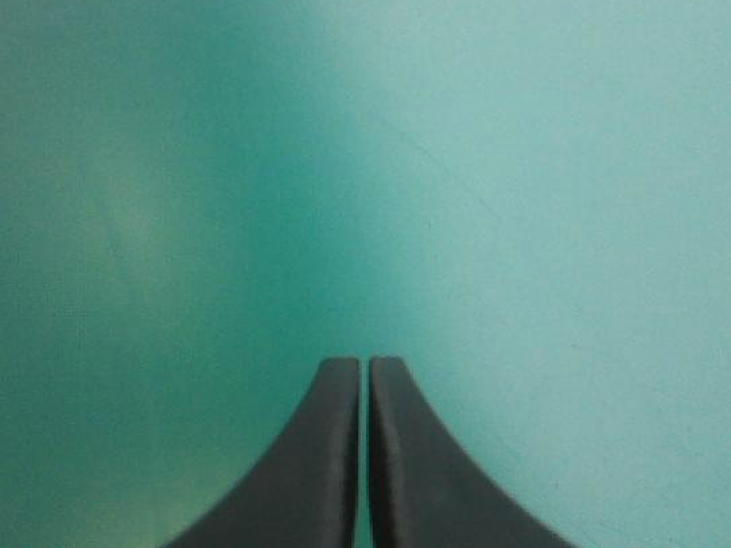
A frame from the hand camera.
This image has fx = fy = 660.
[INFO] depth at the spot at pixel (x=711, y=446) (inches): 14.4
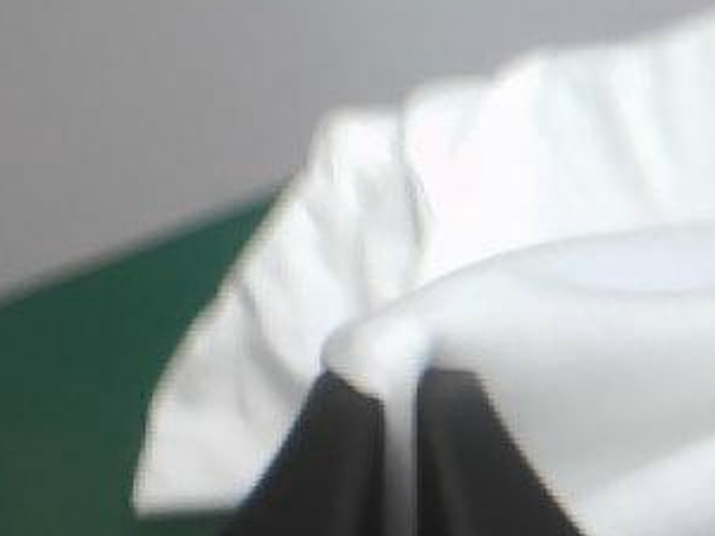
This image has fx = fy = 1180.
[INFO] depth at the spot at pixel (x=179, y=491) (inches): 17.5
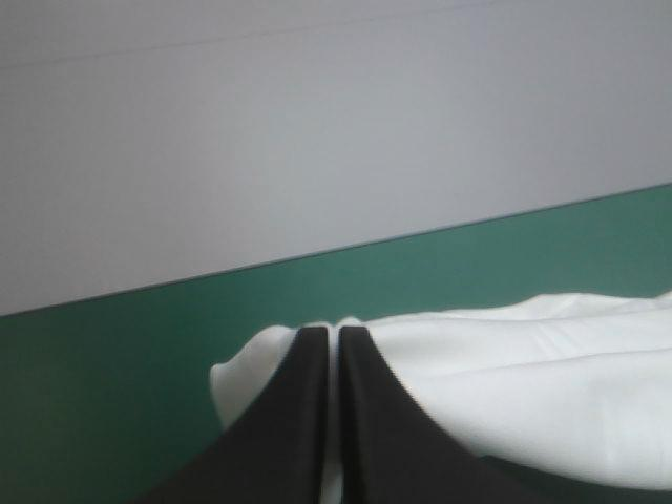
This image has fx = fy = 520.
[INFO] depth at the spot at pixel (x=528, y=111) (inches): 25.7
